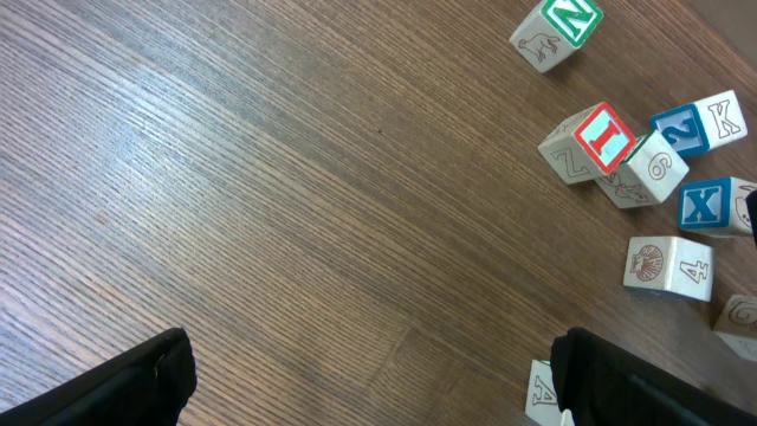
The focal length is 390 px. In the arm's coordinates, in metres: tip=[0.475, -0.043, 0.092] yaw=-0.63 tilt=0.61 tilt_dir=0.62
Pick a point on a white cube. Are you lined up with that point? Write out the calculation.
White cube: at (735, 329)
Spot straight below the gripper: (333, 303)
Gap right in the picture ≈ 0.245 m
Gap up in the picture ≈ -0.018 m
Picture right, in the arm's axes = (cos(yaw), sin(yaw)) = (cos(-0.63), sin(-0.63)) = (0.808, -0.589)
Picture up, in the arm's axes = (-sin(yaw), cos(yaw)) = (0.589, 0.808)
Move = gap right * picture right + gap up * picture up = 0.245 * (0.808, -0.589) + (-0.018) * (0.589, 0.808) = (0.187, -0.159) m
Goal = tip + move = (0.475, -0.043) + (0.187, -0.159) = (0.662, -0.202) m
Distance to move = sqrt(0.187^2 + (-0.159)^2) = 0.245 m
Lined up (within 0.02 m)? 0.245 >= 0.02, so no
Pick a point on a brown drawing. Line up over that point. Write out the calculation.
Brown drawing: at (647, 260)
Spot straight below the gripper: (333, 303)
Gap right in the picture ≈ 0.177 m
Gap up in the picture ≈ 0.022 m
Picture right, in the arm's axes = (cos(yaw), sin(yaw)) = (cos(-0.63), sin(-0.63)) = (0.808, -0.589)
Picture up, in the arm's axes = (-sin(yaw), cos(yaw)) = (0.589, 0.808)
Move = gap right * picture right + gap up * picture up = 0.177 * (0.808, -0.589) + 0.022 * (0.589, 0.808) = (0.156, -0.086) m
Goal = tip + move = (0.475, -0.043) + (0.156, -0.086) = (0.631, -0.129) m
Distance to move = sqrt(0.156^2 + (-0.086)^2) = 0.178 m
Lined up already (within 0.02 m)? 0.178 >= 0.02, so no
